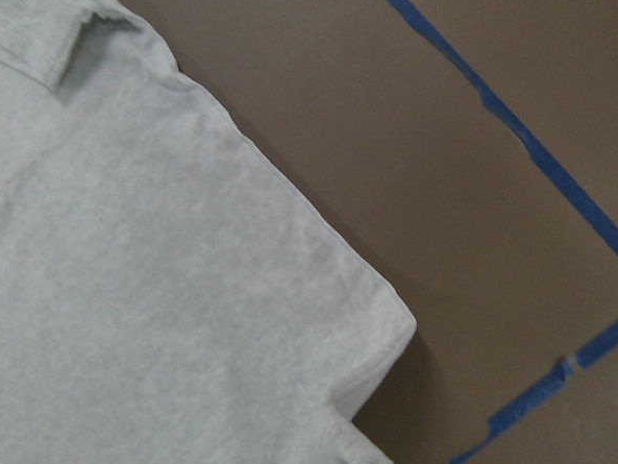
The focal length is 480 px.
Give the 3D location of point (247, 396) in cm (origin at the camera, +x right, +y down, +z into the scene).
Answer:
(-3.4, 9.2, 26.9)

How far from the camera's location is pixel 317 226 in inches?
11.55

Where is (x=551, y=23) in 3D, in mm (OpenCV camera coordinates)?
(148, -127, 290)

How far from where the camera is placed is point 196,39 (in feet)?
1.110

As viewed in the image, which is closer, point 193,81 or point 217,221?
point 217,221

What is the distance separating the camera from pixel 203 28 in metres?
0.339

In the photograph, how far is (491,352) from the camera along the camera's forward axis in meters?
0.277

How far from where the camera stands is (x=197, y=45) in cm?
33.7

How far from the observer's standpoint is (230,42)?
33.4 centimetres

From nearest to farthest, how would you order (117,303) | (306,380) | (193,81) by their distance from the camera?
(306,380) < (117,303) < (193,81)

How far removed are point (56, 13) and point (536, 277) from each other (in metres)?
0.352

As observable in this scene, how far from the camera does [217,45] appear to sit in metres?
0.336

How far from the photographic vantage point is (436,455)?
10.88 inches

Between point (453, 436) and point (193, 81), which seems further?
point (193, 81)

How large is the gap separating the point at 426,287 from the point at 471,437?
0.089m

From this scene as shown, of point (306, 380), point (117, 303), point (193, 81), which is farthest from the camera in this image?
point (193, 81)

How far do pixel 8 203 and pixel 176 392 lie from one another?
0.163 meters

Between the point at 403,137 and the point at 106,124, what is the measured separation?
192mm

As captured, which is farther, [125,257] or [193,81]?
[193,81]

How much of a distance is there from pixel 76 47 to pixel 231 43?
10.4cm

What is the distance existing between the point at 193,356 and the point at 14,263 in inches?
5.16

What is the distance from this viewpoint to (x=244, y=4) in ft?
1.106

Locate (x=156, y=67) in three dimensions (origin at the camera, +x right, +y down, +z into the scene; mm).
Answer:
(-101, -110, 324)
